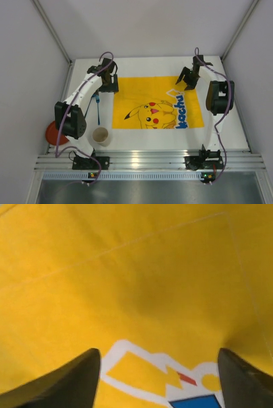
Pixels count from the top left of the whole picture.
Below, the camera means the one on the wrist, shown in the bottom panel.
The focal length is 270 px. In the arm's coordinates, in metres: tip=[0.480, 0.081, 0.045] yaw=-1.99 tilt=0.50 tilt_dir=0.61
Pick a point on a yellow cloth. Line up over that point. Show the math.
Yellow cloth: pixel (172, 254)
Going straight down, the gripper lands at: (170, 335)
Gap right in the picture ≈ 0.001 m
Gap up in the picture ≈ 0.053 m
Picture right, in the arm's axes = (cos(yaw), sin(yaw)) = (cos(-1.99), sin(-1.99)) = (-0.407, -0.913)
Picture up, in the arm's axes = (-sin(yaw), cos(yaw)) = (0.913, -0.407)
Move = gap right × picture right + gap up × picture up = 0.001 × (-0.407, -0.913) + 0.053 × (0.913, -0.407) = (0.048, -0.022) m
Target = tip + move = (0.480, 0.081) + (0.048, -0.022) = (0.528, 0.059) m
Distance to move = √(0.048² + (-0.022)²) = 0.053 m
Already lined up (within 0.02 m)? 0.053 ≥ 0.02, so no
